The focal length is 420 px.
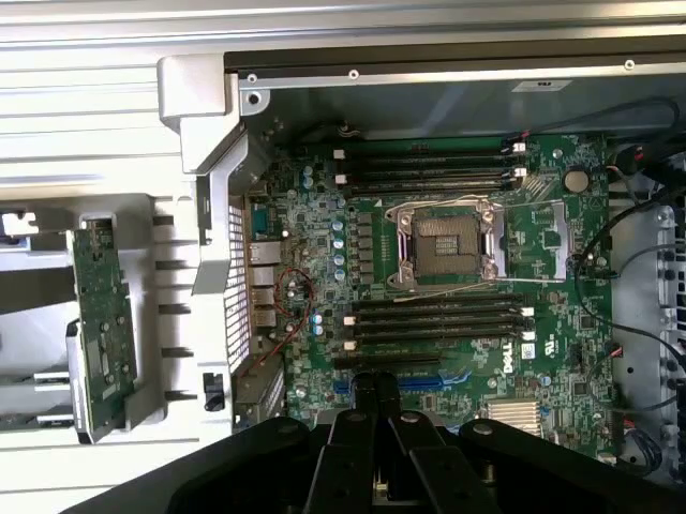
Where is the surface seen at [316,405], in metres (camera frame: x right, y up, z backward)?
(-0.022, -0.123, -0.362)

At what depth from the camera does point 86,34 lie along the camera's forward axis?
370 millimetres

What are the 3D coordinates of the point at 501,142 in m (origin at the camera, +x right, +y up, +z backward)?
(0.133, 0.100, -0.352)

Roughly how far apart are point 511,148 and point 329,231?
0.539 feet

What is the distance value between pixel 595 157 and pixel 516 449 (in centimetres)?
34.3

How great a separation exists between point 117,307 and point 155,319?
0.043 meters

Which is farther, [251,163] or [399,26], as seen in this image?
[399,26]

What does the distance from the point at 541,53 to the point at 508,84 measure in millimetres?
20

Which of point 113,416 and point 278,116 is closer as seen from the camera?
point 278,116

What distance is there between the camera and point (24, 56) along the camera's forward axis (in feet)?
1.219

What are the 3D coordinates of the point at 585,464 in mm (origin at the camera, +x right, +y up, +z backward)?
(50, -42, -86)

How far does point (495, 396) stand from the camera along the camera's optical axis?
362 millimetres

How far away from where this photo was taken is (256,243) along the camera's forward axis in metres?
0.328

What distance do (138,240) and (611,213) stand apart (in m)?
0.409

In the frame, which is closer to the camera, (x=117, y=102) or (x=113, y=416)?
(x=113, y=416)

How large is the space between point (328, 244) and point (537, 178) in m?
0.186

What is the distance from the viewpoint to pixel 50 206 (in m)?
0.367

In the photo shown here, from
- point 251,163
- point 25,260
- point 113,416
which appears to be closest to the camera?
point 251,163

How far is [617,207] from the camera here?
35.9cm

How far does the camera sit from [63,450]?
37.8 centimetres

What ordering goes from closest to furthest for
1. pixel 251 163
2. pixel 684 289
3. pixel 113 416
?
pixel 251 163 → pixel 113 416 → pixel 684 289

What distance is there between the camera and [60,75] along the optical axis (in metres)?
0.372

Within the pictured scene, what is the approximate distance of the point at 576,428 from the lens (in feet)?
1.190
